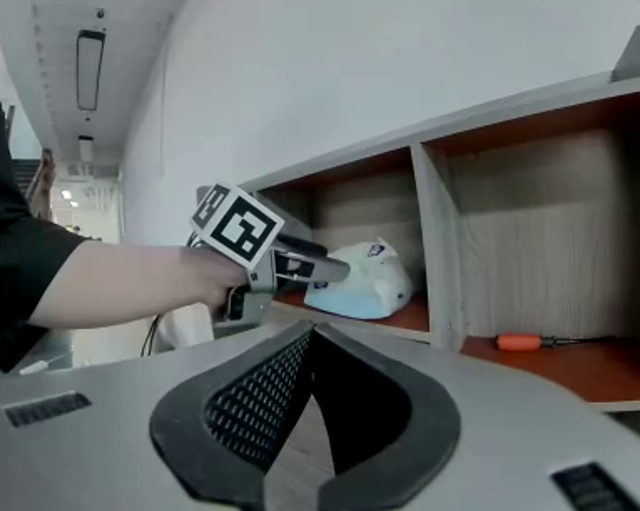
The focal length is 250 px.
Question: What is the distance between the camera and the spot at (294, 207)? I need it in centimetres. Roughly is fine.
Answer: roughly 51 centimetres

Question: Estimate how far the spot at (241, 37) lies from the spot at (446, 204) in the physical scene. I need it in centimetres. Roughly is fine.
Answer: roughly 85 centimetres

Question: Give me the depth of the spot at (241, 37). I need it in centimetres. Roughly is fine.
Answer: roughly 62 centimetres

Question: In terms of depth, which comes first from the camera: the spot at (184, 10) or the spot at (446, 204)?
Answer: the spot at (446, 204)

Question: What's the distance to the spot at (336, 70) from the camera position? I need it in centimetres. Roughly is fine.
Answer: roughly 42 centimetres

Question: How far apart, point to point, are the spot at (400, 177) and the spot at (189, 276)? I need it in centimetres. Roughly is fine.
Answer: roughly 33 centimetres

